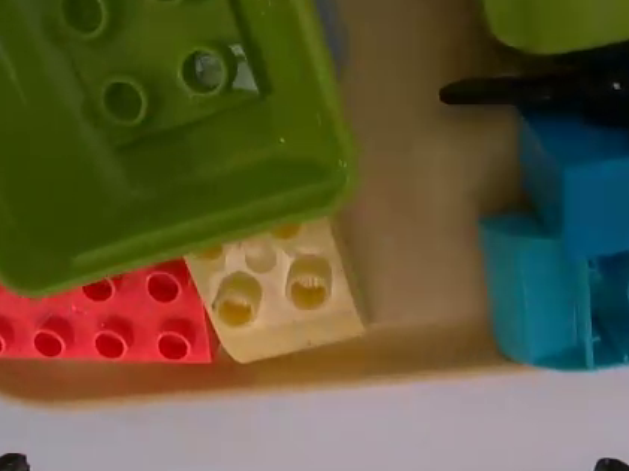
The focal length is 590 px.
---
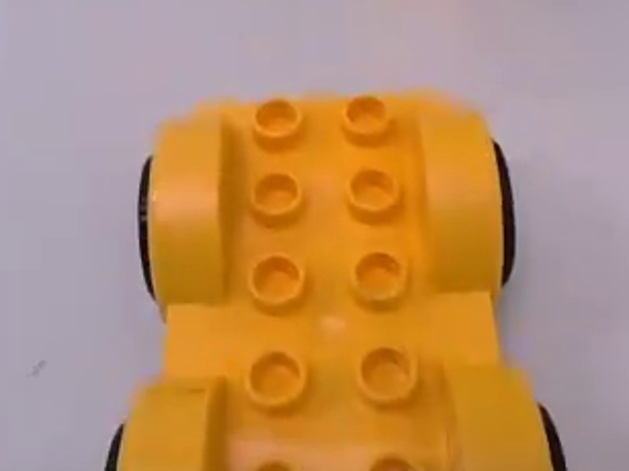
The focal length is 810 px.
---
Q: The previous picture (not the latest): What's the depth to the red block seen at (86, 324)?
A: 14.4cm.
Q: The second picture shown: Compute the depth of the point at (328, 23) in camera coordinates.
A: 18.6cm.
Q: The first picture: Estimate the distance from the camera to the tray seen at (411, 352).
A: 14.6cm.
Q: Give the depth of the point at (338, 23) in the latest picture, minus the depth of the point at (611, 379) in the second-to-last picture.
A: 3.5cm.
